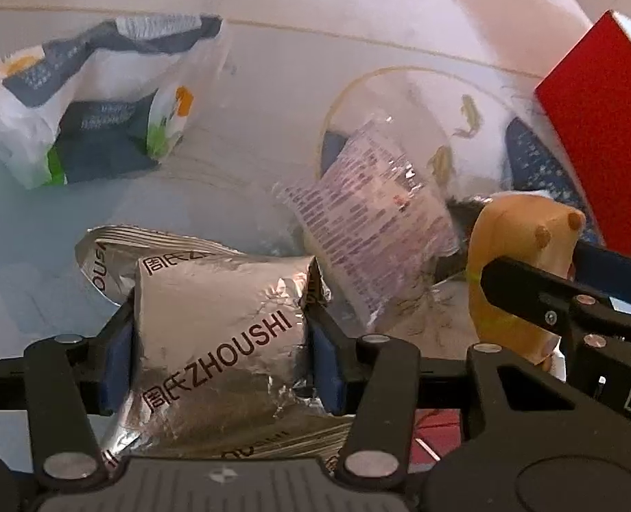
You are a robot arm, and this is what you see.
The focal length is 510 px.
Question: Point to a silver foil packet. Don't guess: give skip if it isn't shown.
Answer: (x=221, y=316)

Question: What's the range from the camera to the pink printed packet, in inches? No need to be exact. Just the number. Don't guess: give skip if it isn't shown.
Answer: 8

